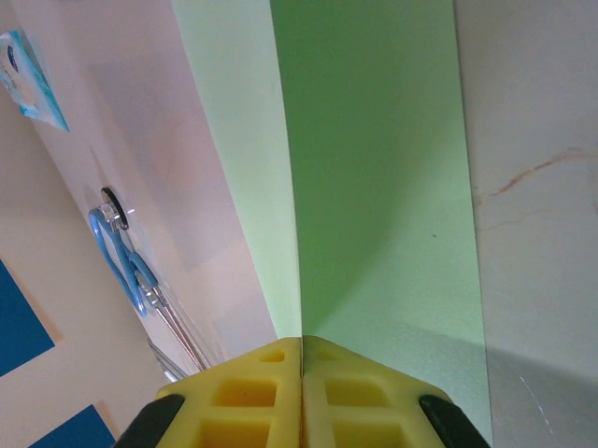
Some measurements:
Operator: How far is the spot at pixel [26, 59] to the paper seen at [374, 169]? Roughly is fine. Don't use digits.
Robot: sixteen inches
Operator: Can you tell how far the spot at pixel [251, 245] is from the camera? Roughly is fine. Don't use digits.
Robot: seven inches
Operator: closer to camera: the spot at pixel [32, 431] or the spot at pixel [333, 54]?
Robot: the spot at pixel [333, 54]
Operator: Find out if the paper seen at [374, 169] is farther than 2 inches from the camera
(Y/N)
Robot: Y
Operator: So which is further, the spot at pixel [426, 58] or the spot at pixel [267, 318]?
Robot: the spot at pixel [267, 318]
